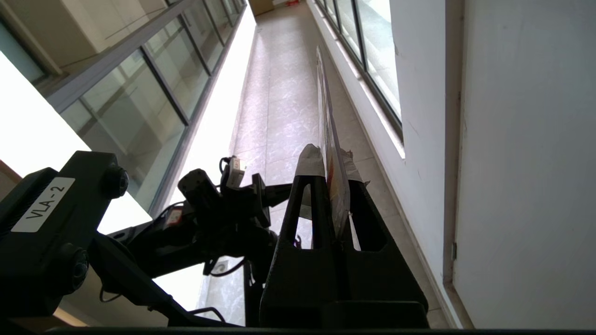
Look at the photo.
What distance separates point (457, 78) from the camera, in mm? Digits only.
711

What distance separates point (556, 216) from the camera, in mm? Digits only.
496

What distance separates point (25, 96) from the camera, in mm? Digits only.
956

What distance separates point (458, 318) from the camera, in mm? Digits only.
1180

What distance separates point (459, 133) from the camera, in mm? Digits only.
795

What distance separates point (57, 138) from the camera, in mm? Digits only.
1025

